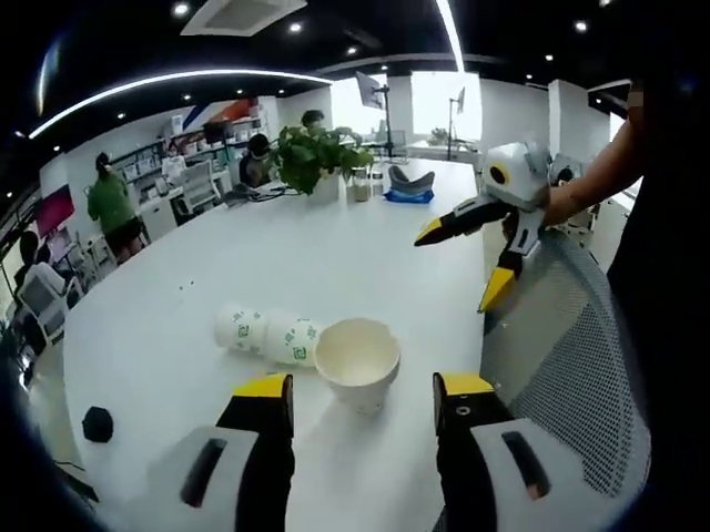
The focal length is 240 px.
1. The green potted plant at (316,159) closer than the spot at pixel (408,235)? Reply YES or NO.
NO
